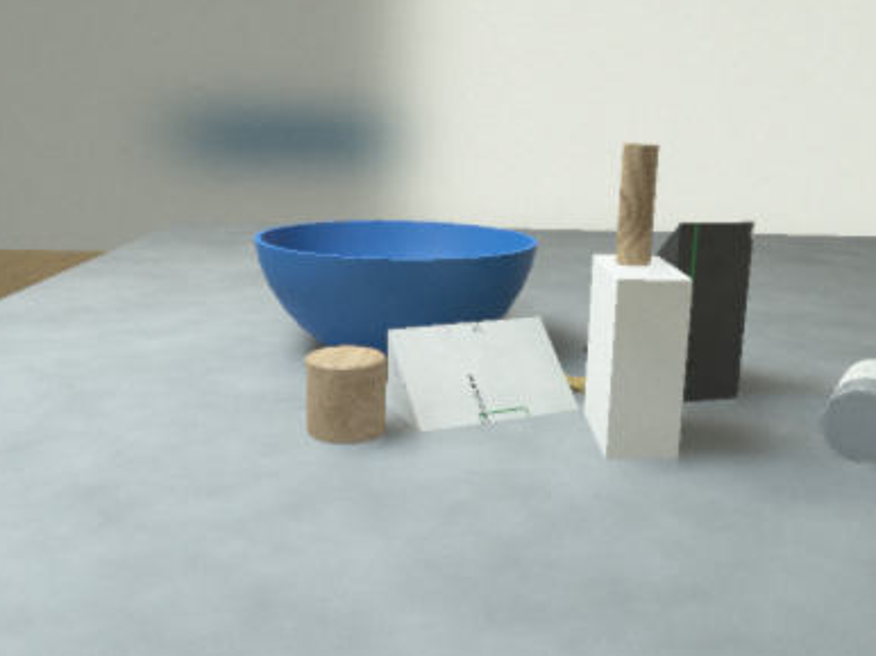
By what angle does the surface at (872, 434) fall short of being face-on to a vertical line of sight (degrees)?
90 deg

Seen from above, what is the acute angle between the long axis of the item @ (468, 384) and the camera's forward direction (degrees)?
65 deg

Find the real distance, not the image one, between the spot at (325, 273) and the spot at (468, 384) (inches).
4 inches

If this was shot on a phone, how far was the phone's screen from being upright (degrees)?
14 deg

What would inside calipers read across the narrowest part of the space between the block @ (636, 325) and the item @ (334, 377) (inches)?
4 inches

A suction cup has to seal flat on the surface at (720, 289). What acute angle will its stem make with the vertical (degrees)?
90 deg

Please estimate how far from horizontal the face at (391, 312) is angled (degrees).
63 deg

